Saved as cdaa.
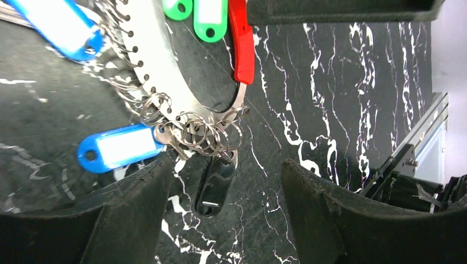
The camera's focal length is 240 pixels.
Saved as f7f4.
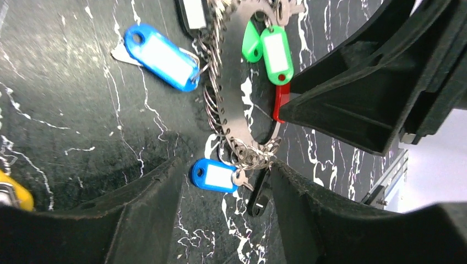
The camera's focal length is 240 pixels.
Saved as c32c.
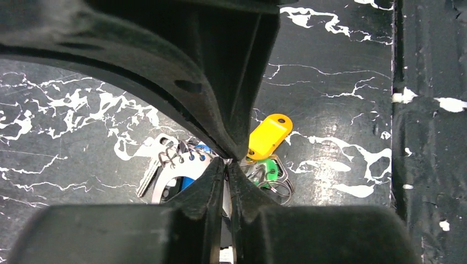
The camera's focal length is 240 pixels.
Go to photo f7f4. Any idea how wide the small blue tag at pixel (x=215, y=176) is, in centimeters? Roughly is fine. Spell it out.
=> two centimetres
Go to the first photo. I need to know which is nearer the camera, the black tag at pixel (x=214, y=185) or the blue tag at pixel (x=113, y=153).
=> the blue tag
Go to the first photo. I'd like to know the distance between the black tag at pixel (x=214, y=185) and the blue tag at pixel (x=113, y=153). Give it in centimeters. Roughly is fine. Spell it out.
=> eight centimetres
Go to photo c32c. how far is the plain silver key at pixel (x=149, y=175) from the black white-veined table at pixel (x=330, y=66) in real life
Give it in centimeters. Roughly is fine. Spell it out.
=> seventeen centimetres
